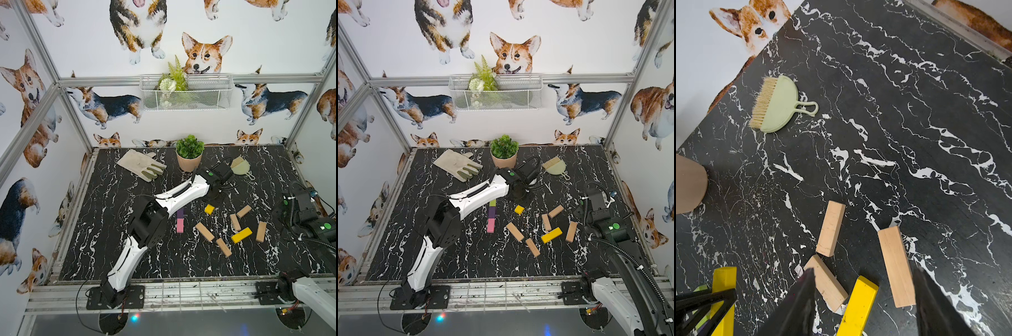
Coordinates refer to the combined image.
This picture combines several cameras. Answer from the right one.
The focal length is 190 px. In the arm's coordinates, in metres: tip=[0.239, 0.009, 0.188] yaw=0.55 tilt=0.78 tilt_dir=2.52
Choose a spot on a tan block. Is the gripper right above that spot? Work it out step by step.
Tan block: pixel (895, 267)
Spot straight below the gripper: (913, 241)
Error right in the image ≈ -0.023 m
Error up in the image ≈ -0.029 m
Image right, in the arm's axes = (cos(yaw), sin(yaw)) = (cos(0.55), sin(0.55)) = (0.853, 0.523)
Image up, in the arm's axes = (-sin(yaw), cos(yaw)) = (-0.523, 0.853)
Move = error right * image right + error up * image up = -0.023 * (0.853, 0.523) + (-0.029) * (-0.523, 0.853) = (-0.004, -0.037) m
New position = tip + move = (0.239, 0.009) + (-0.004, -0.037) = (0.235, -0.028) m
Length of the move = sqrt((-0.004)^2 + (-0.037)^2) = 0.037 m
Lined up (within 0.02 m)? 0.037 >= 0.02, so no
